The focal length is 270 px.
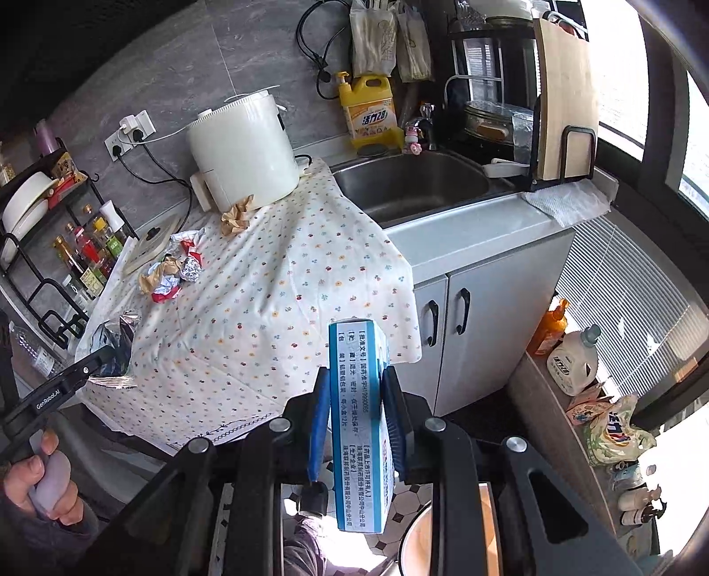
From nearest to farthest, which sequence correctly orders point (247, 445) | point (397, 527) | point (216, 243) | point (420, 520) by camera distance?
point (247, 445) → point (420, 520) → point (216, 243) → point (397, 527)

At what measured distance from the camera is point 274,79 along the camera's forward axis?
532mm

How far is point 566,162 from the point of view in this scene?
0.32 meters

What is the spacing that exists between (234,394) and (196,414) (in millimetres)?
111

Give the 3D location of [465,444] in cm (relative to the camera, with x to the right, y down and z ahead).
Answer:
(3.1, 4.0, 6.5)

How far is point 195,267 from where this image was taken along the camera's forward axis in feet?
1.40

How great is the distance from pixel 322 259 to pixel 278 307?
0.303 ft

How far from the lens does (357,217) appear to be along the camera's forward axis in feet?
1.37

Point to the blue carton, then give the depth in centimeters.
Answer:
[361,426], 10.2 centimeters

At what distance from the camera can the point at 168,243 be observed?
1.948 feet

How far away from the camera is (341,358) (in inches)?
4.61

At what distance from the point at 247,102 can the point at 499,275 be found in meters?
0.58

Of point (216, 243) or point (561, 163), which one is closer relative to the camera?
point (561, 163)

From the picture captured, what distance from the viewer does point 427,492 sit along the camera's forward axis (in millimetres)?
858

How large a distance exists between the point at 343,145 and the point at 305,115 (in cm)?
14.7

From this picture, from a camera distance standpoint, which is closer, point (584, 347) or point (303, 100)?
point (584, 347)

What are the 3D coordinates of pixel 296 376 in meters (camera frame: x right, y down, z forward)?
(-0.088, 0.111, 0.399)

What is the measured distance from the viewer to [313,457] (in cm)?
7.1
